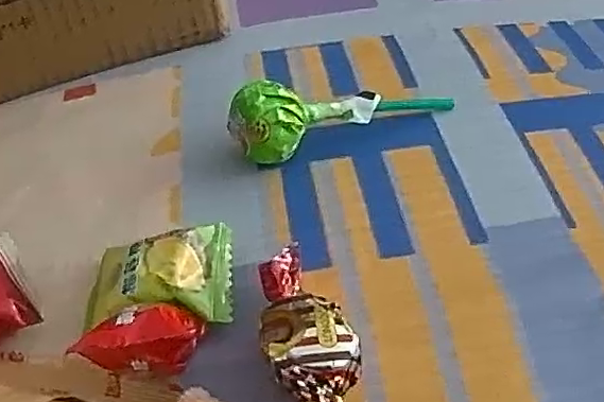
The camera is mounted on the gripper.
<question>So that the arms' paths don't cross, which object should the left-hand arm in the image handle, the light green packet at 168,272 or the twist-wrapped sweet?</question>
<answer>the light green packet</answer>
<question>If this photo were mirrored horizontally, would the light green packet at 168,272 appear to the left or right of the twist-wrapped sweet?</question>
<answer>right</answer>
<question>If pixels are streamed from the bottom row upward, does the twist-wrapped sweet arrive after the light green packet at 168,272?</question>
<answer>no</answer>
